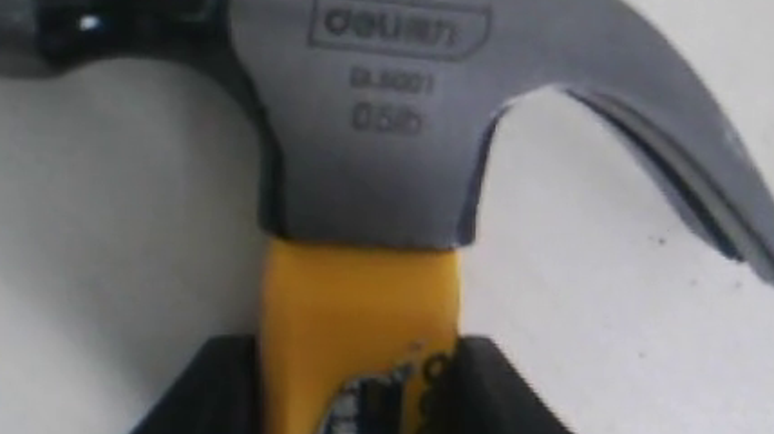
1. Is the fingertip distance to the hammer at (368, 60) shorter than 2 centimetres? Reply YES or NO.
NO
